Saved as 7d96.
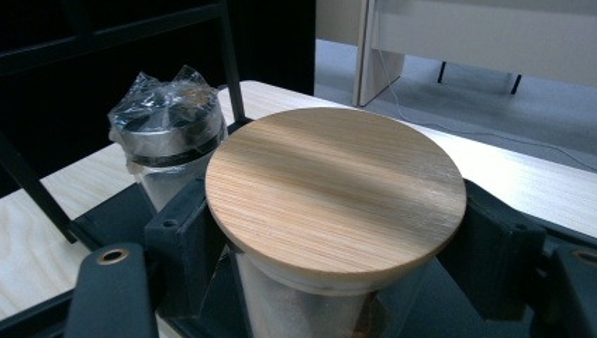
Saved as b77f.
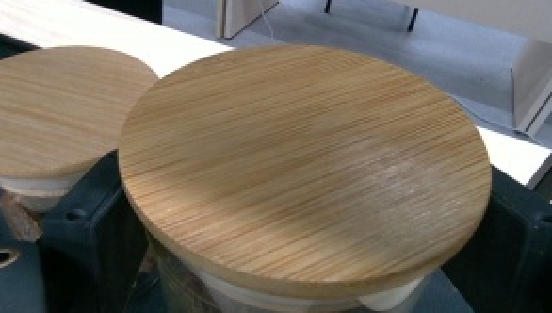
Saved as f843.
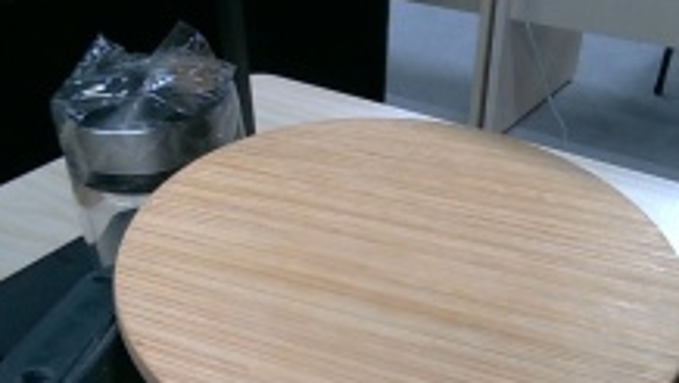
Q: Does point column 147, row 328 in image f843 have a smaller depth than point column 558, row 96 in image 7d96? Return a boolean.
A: true
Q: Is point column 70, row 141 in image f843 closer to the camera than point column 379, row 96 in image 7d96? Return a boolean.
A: true
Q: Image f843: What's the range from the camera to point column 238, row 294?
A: 64 millimetres
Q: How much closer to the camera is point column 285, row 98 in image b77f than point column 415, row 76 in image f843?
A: 2140 millimetres
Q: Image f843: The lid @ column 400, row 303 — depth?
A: 64 millimetres
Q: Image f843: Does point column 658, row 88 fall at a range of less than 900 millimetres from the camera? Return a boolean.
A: false
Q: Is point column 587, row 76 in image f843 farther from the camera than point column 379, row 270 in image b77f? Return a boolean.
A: true
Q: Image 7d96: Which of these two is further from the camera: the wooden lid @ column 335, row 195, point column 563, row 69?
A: point column 563, row 69
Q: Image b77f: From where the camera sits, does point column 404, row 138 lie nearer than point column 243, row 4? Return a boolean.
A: true
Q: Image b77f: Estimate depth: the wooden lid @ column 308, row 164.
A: 62 millimetres
